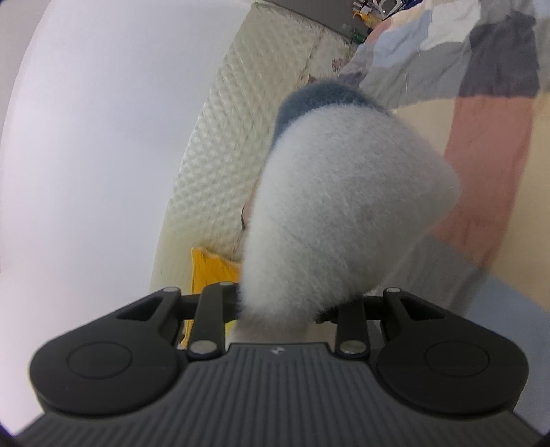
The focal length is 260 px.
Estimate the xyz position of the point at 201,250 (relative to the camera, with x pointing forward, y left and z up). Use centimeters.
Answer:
(112.4, 36.0, -17.5)

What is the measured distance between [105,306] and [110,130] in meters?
1.118

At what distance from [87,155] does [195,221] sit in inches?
29.02

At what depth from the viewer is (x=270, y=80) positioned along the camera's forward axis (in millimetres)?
1005

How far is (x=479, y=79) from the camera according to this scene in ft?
0.885

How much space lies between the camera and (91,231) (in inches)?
46.55

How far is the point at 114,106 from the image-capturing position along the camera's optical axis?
3.350ft

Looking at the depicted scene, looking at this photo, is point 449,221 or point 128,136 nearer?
point 449,221

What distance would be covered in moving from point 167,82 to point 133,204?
0.640 m

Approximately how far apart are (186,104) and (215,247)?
70.0 centimetres

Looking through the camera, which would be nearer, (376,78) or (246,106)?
(376,78)

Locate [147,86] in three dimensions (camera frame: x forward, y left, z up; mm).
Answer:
(1023, 651, 618)

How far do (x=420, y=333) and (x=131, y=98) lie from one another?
1.383 meters

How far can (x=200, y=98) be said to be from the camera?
107.8cm

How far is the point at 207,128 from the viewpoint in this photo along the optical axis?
1.052 meters

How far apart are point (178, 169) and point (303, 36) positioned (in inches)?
33.96

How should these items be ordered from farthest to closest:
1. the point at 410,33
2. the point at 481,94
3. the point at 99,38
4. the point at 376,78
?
1. the point at 99,38
2. the point at 376,78
3. the point at 410,33
4. the point at 481,94

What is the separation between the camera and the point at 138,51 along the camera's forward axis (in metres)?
0.955

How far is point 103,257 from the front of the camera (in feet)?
4.050

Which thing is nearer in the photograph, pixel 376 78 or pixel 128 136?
pixel 376 78

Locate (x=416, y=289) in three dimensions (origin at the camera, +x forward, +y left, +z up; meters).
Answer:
(0.316, -0.194, -0.111)

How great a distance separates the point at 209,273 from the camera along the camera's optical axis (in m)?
1.089

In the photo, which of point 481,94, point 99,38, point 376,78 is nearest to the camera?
point 481,94
